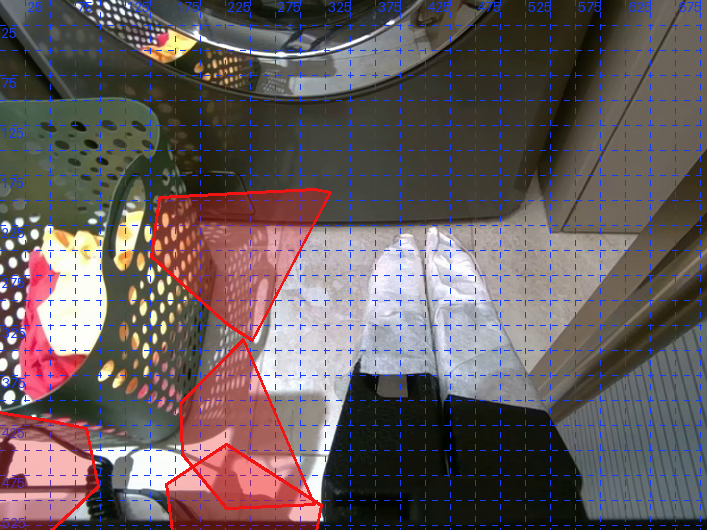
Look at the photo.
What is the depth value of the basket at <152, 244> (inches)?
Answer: The basket at <152, 244> sits about 22.0 inches away.
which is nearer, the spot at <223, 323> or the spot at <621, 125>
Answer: That would be the spot at <621, 125>.
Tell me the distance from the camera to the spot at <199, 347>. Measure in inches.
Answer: The camera is 29.4 inches from the spot at <199, 347>.
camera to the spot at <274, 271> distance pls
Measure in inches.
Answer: Its depth is about 32.2 inches.
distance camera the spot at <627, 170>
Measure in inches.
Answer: Roughly 25.7 inches.
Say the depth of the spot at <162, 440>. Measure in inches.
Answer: Maybe 27.3 inches.
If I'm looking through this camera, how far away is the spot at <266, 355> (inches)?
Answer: Maybe 29.4 inches.
